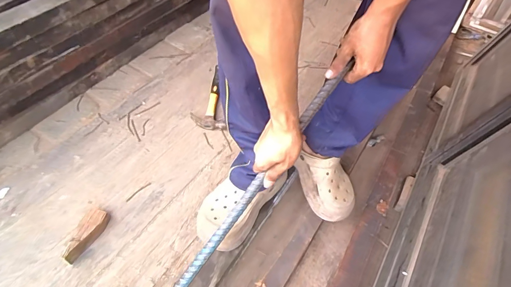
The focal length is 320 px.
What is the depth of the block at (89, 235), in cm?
76.0
